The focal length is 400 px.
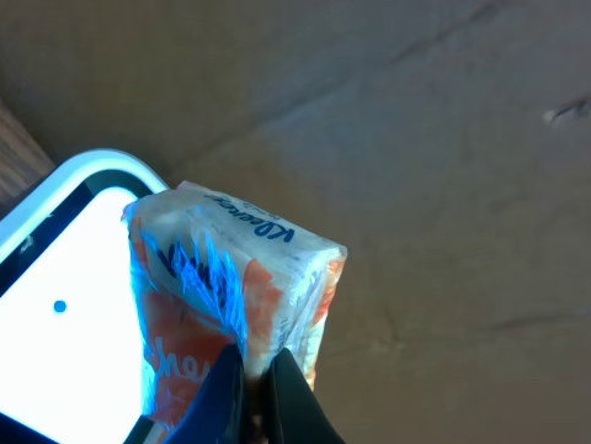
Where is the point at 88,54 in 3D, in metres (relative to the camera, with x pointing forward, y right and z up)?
(0.185, -0.101, 0.082)

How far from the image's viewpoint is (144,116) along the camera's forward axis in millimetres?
195

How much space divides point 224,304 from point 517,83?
5.22 inches

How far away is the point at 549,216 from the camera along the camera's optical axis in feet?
0.57

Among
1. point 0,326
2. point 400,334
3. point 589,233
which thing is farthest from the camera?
point 400,334

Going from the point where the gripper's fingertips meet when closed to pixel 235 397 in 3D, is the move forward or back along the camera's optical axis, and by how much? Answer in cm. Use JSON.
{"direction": "back", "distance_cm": 2.3}

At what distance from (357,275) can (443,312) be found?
0.05 metres

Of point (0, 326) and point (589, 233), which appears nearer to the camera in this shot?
point (0, 326)

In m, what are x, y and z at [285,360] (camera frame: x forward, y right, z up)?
(0.082, -0.002, -0.028)

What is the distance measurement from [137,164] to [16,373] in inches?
2.75

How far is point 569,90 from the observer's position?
14.8 centimetres

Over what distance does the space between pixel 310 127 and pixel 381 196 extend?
45 millimetres

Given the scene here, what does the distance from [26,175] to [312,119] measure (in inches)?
5.55

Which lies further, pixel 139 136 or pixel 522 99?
pixel 139 136

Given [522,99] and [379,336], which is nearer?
[522,99]

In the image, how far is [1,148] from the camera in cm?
17.7

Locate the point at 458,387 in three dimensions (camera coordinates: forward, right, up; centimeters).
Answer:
(23.7, 9.3, -9.5)

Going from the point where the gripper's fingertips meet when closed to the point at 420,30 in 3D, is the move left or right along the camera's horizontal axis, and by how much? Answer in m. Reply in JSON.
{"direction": "right", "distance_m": 0.054}

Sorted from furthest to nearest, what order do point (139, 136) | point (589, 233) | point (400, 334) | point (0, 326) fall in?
point (400, 334) → point (139, 136) → point (589, 233) → point (0, 326)

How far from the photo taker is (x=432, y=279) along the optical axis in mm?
203

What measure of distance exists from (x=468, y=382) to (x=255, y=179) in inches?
6.51

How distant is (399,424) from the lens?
0.27 m

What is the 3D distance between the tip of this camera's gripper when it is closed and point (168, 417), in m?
0.04

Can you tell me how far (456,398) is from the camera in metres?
0.24

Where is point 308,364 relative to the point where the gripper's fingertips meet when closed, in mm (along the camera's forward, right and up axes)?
(10, 12, -2)

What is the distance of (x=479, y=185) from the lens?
17.3cm

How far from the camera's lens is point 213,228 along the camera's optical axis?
0.306 feet
